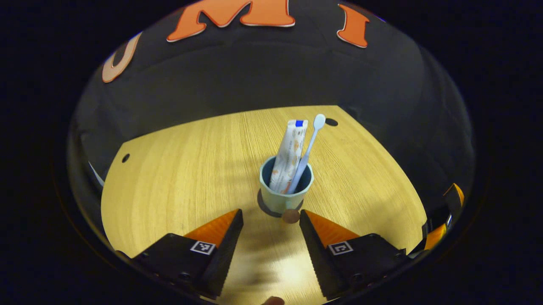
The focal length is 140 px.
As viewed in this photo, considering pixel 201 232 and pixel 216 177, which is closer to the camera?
pixel 201 232

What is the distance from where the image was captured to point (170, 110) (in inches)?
14.14

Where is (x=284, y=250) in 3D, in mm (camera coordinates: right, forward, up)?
(27, 197, -206)

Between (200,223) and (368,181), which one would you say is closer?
(200,223)

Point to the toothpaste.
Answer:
(290, 154)

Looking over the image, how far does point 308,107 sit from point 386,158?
39.4 cm

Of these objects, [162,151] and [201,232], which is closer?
[201,232]

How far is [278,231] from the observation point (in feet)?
0.745

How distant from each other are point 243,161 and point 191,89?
0.310 m

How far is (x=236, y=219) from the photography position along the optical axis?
124mm

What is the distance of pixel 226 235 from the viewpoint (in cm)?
9.0

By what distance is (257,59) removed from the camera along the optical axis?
0.299 metres

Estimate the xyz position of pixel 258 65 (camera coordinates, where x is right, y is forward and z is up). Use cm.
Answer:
(-3.6, 31.6, 30.3)

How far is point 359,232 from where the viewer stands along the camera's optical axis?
206 mm

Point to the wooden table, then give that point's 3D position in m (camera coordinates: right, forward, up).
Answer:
(178, 178), at (-0.252, 0.307, -0.070)

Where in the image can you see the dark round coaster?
[264,208]

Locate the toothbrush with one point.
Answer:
(309,148)

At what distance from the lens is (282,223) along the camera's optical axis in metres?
0.239

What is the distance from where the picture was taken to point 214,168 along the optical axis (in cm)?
33.5

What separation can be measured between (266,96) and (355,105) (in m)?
0.444

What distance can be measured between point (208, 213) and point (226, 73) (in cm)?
42.4
